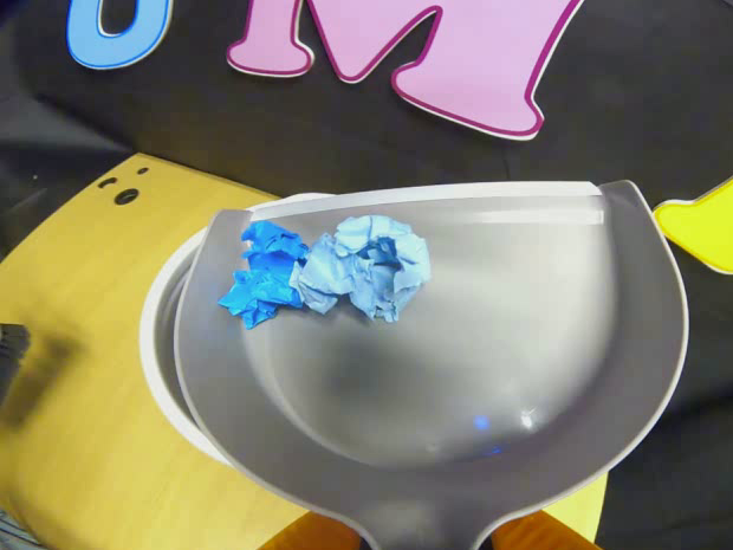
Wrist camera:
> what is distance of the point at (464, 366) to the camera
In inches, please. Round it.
6 in
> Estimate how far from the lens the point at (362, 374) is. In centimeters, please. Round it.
15 cm
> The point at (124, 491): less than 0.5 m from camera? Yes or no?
Yes
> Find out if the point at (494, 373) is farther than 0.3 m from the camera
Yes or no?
No
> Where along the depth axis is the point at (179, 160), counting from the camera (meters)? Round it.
0.63 m
